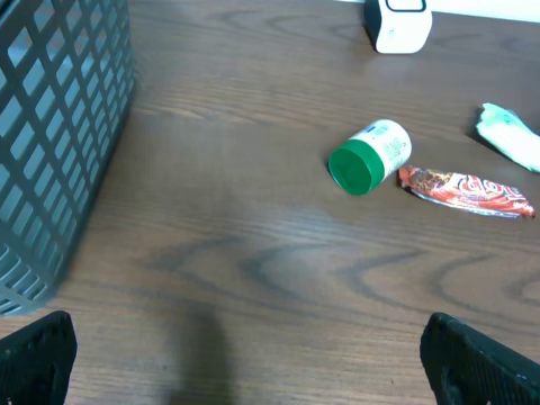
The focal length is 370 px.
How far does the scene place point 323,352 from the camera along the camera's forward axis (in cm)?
37.3

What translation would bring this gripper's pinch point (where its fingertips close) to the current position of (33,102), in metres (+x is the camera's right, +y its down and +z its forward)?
(-0.153, -0.102, 0.141)

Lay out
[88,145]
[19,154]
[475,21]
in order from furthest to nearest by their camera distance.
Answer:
[475,21] > [88,145] > [19,154]

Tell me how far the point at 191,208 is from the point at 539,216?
1.495ft

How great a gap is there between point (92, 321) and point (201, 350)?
0.114m

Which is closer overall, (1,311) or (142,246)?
(1,311)

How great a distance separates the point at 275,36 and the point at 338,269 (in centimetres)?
42.4

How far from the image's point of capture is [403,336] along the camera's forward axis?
15.52 inches

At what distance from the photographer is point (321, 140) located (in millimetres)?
519

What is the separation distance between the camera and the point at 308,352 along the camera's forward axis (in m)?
0.371

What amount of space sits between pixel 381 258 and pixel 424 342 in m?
0.354

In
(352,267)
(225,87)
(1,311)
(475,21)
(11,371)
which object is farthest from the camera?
(475,21)

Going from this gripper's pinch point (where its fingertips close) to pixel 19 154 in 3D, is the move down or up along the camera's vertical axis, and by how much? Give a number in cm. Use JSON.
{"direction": "up", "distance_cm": 6.6}

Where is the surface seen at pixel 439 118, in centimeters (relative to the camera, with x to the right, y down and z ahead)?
(25.8, -12.8, 57.6)

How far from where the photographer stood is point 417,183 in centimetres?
47.9

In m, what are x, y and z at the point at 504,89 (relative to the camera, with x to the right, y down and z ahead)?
(0.392, -0.190, 0.636)

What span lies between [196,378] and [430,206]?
353mm

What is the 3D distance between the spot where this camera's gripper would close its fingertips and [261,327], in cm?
29.7

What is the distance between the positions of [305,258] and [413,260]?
5.12 inches

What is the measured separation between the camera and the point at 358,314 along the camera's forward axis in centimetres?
39.9

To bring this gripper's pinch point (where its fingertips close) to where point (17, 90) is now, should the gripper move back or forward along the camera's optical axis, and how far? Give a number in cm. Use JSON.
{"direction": "forward", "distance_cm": 11.9}

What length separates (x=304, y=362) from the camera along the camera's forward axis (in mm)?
365

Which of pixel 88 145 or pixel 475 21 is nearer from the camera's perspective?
pixel 88 145

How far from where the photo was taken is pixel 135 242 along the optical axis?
1.319ft

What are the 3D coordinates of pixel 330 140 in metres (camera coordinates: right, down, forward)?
(0.084, -0.088, 0.523)

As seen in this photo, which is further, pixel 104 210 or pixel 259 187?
pixel 259 187

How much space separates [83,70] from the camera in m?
0.307
